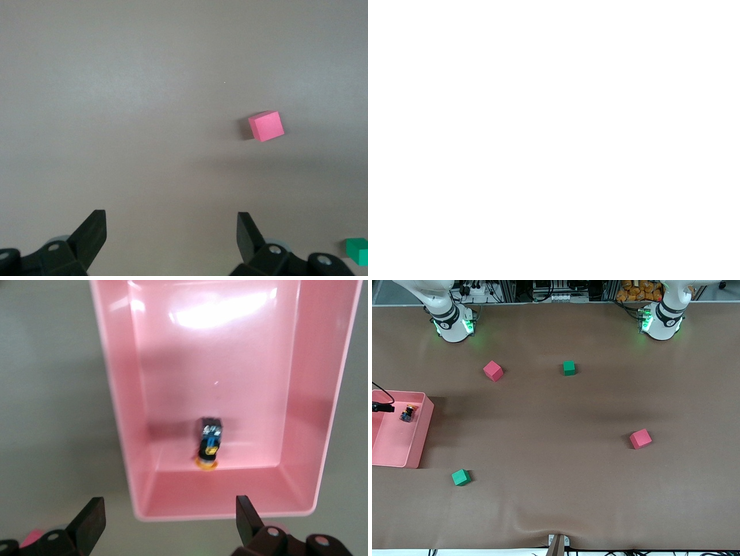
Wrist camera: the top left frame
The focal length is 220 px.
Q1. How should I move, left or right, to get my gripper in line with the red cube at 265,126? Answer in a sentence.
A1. In this image, the red cube at 265,126 sits on the gripper's right.

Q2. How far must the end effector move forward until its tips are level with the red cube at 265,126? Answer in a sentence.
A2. In the gripper's forward direction, the gap from the tips to the red cube at 265,126 measures 386 millimetres.

